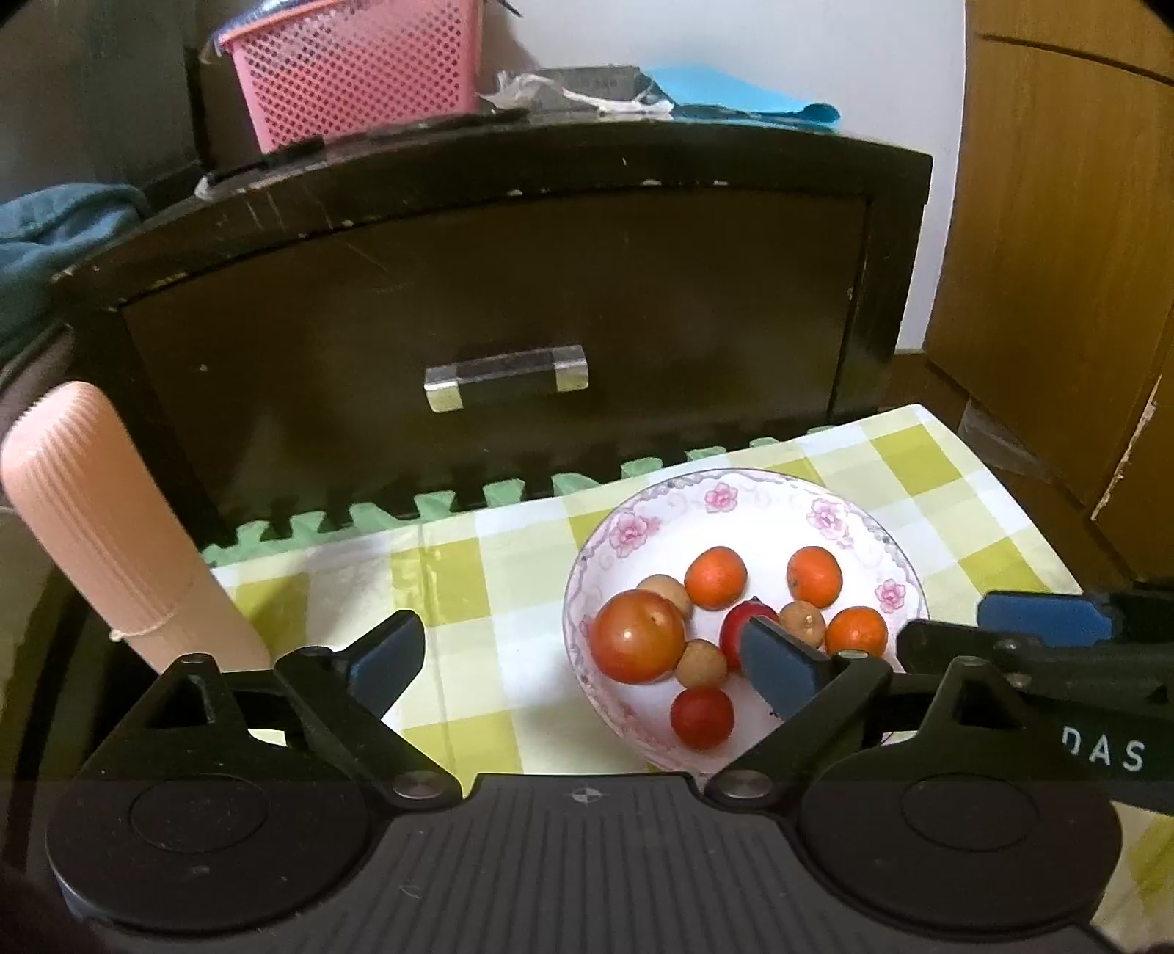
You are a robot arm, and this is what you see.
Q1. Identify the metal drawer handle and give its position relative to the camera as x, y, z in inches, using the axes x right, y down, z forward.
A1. (-1.7, -2.5, 11.6)

